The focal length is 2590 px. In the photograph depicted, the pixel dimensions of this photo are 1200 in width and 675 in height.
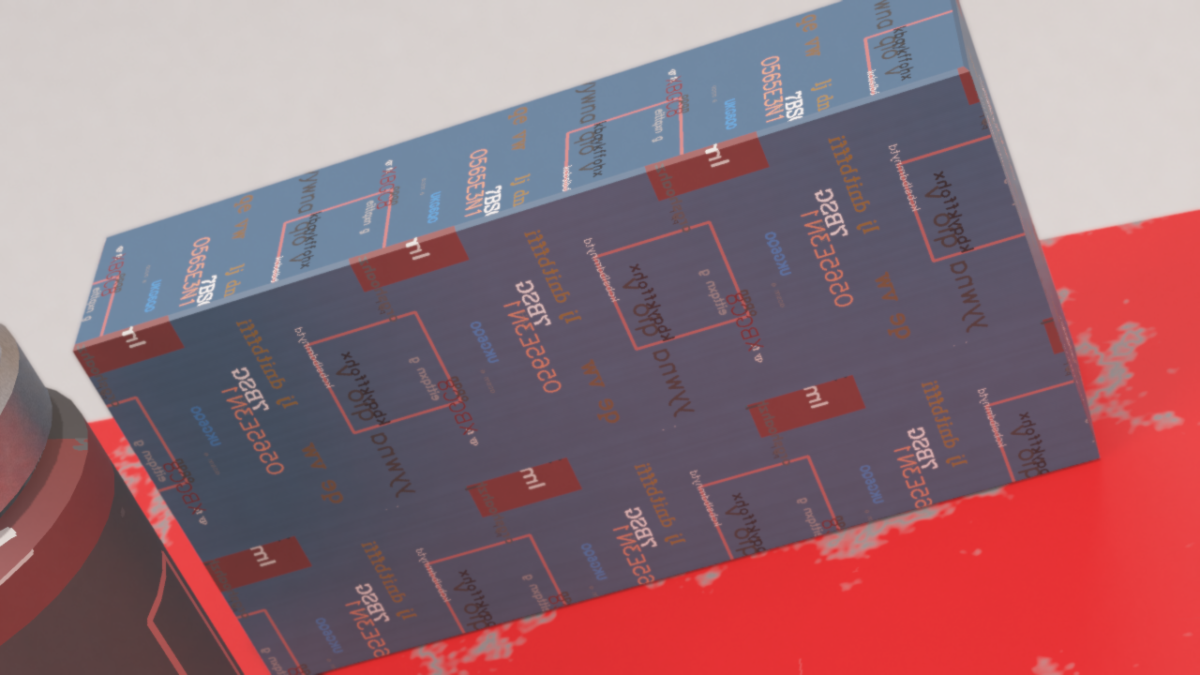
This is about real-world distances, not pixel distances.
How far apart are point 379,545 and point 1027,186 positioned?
120.6 centimetres

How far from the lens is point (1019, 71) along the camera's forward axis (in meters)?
1.77

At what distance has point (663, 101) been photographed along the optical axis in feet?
1.54

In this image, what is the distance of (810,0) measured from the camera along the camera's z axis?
1953mm

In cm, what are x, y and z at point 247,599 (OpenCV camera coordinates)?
(-7.0, 5.2, 51.5)

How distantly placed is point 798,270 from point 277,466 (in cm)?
10.8

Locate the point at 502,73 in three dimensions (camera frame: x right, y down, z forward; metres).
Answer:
(-0.076, -0.208, 2.041)

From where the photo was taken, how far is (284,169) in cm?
204.9

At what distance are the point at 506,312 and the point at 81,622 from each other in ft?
0.35

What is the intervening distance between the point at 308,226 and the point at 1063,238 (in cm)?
16.8

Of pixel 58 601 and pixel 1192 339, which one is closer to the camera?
pixel 58 601

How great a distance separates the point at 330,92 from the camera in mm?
2125

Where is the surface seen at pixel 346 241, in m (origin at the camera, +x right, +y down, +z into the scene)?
(-0.046, -0.018, 0.473)

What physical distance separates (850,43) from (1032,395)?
0.248ft

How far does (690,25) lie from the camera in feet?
6.53

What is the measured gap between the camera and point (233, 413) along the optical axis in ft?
1.60

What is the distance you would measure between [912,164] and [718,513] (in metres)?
0.09

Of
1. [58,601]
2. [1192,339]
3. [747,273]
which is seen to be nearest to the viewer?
[58,601]

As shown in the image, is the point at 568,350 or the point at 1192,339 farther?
the point at 1192,339

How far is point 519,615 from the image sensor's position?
0.52 metres

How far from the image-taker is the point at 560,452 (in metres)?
0.49

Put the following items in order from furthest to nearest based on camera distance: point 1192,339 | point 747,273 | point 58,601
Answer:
point 1192,339
point 747,273
point 58,601
